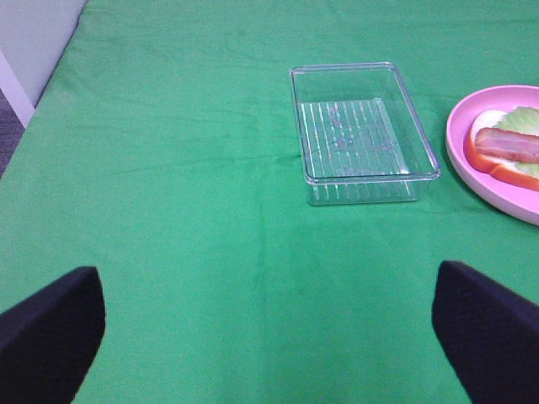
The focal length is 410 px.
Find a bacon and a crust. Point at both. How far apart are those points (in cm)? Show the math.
Bacon: pixel (494, 142), depth ~ 44.6 cm
Crust: pixel (477, 160), depth ~ 46.3 cm
Gap across the image ~ 2.0 cm
Depth gap = 46.3 - 44.6 = 1.7 cm
Distance = sqrt(gap across the image**2 + depth gap**2) = sqrt(2.0**2 + 1.7**2) = 2.6 cm
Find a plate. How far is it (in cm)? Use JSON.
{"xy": [517, 201], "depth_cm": 43.9}
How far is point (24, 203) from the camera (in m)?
0.45
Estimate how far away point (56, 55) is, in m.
0.62
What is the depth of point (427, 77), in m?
0.59
